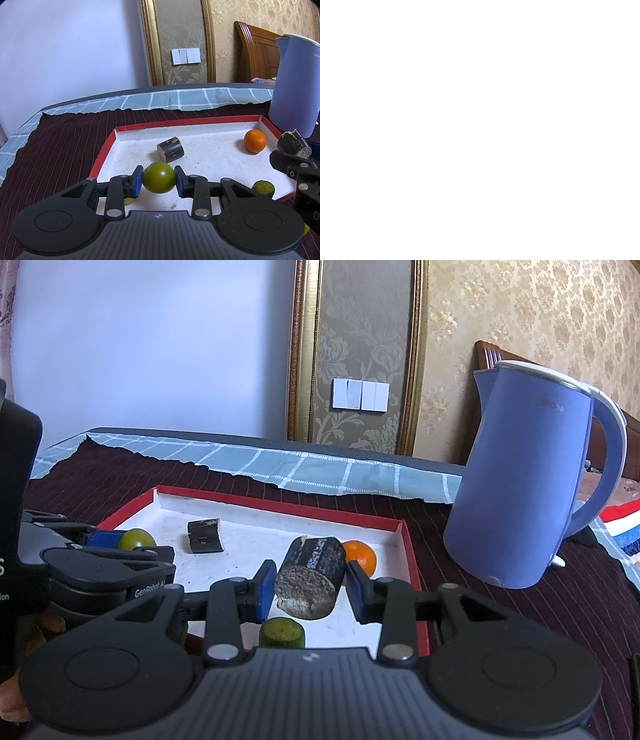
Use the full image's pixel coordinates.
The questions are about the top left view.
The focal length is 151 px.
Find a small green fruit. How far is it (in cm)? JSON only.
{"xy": [159, 177], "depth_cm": 12.8}
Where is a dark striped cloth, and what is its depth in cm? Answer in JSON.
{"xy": [60, 150], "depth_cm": 30.6}
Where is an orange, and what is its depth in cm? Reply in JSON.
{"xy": [254, 141], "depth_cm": 21.4}
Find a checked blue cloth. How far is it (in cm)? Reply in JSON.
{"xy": [180, 99], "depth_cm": 45.6}
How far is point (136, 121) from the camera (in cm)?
36.3
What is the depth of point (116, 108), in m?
0.456
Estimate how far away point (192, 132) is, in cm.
28.8
